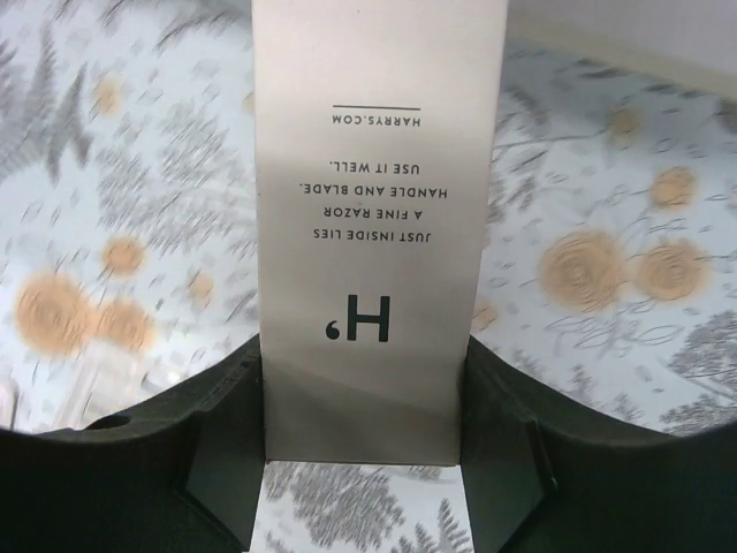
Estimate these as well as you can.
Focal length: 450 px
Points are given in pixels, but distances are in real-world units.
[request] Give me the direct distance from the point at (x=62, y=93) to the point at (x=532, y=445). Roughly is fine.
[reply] 0.27 meters
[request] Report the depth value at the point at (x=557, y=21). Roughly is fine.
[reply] 0.14 meters
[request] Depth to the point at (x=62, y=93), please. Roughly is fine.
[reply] 0.23 meters
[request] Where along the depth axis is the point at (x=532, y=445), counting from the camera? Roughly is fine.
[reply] 0.07 meters
